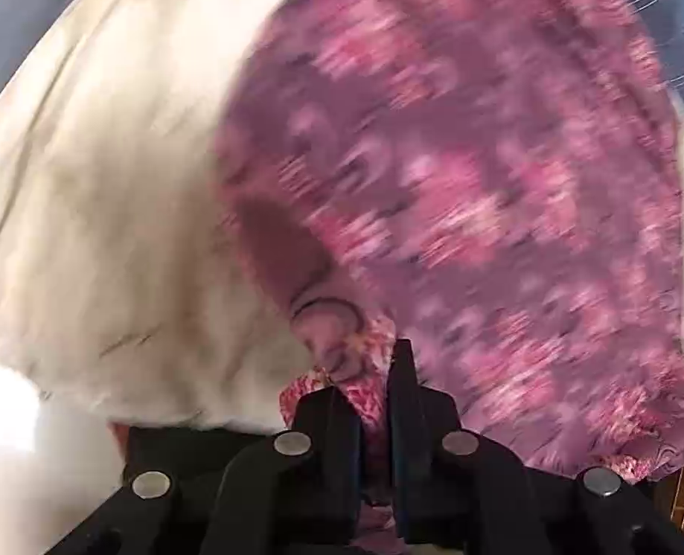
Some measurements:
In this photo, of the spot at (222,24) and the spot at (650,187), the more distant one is the spot at (650,187).
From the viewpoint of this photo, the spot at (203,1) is 15.3 centimetres away.
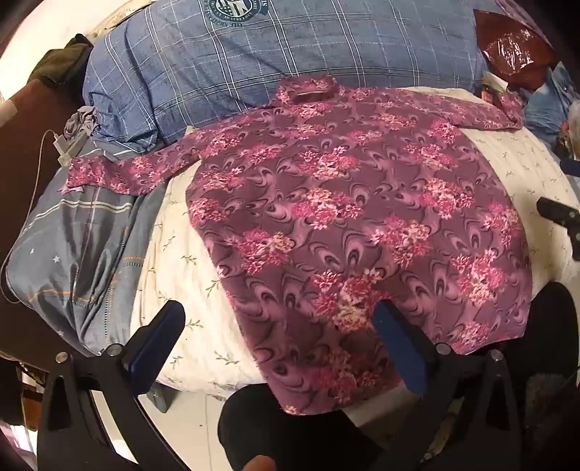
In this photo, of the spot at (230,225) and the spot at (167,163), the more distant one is the spot at (167,163).
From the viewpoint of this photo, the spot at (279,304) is 18.3 centimetres away.
